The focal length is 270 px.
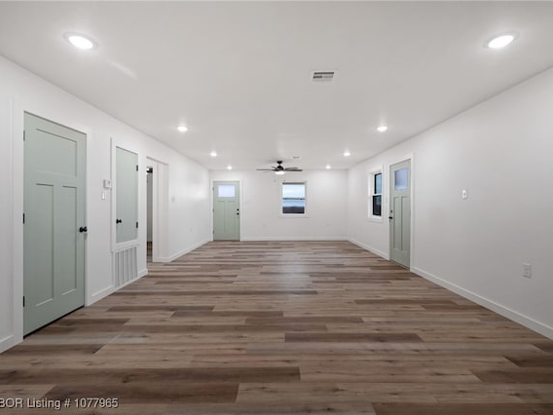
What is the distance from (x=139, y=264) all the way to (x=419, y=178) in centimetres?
518

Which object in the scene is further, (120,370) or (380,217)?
(380,217)

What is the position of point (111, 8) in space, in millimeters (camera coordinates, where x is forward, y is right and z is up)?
(1777, -1064, 1285)

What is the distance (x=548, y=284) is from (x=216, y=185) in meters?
8.64

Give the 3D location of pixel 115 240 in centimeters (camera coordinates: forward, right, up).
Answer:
(399, -233, -47)

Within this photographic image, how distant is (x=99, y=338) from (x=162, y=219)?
367cm

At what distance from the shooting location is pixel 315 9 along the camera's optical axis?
178 centimetres

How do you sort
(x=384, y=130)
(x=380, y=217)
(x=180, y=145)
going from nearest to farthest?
(x=384, y=130) → (x=180, y=145) → (x=380, y=217)

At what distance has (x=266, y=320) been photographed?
2993 mm

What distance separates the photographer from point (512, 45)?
217 centimetres

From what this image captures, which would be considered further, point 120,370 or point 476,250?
point 476,250

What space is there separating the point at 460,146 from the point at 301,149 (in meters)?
3.16

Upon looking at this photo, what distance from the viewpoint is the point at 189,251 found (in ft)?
24.0

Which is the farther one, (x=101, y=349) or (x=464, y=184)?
(x=464, y=184)

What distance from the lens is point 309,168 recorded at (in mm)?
9312

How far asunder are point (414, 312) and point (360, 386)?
1.66 meters

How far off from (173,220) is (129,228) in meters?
1.88

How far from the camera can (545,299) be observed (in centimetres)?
262

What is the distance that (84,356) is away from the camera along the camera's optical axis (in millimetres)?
2303

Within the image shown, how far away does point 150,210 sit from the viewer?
10017 millimetres

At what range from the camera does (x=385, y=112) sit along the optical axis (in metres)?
3.74

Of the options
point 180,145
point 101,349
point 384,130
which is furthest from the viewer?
point 180,145

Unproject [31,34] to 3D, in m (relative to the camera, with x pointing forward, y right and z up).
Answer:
(2.06, -1.83, 1.29)
